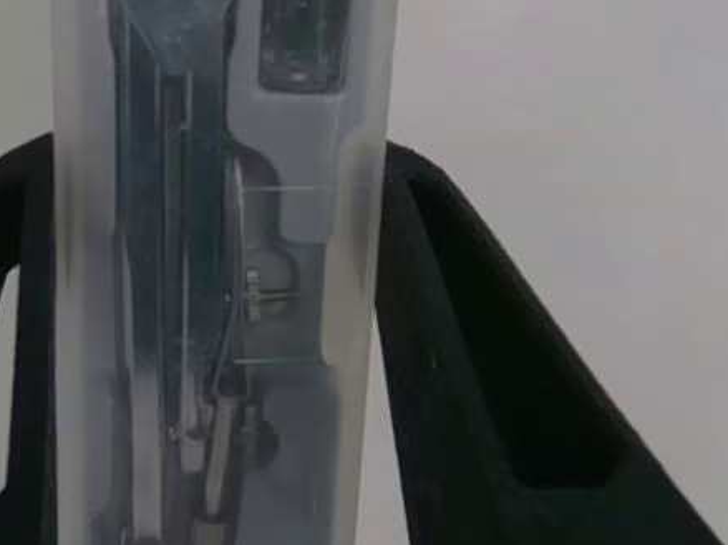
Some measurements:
Prompt: Length of the straight line joining pixel (501, 197) and the case at (229, 15)? A rough figure will do. Say it as you would aloud.
Response: Ten centimetres

Prompt: Which is closest to the camera between the case at (229, 15) and pixel (616, 469)?
Response: Pixel (616, 469)

Prompt: How much distance separates the camera from pixel (501, 197)? A rough figure will do. Say it as you would aloud.
Response: Twenty-one centimetres

Prompt: how far between pixel (616, 469) and pixel (707, 9)
A rough figure will do. Say it as you would aloud.
Response: Thirteen centimetres

Prompt: Give me the range from the camera to pixel (307, 85). A rough figure will do. Say it as you would aloud.
Response: Thirteen centimetres

Prompt: how far away is pixel (307, 85) from pixel (488, 176)
A rough figure will do. Say it as you would aloud.
Response: Eight centimetres

